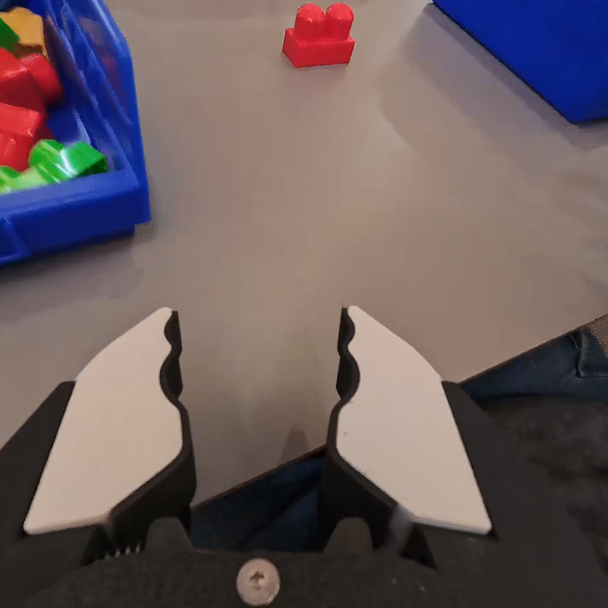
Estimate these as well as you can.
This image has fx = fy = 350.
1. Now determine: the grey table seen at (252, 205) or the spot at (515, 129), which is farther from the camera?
The spot at (515, 129)
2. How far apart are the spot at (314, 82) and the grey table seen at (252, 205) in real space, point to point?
180 mm
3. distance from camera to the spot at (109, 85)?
166 mm
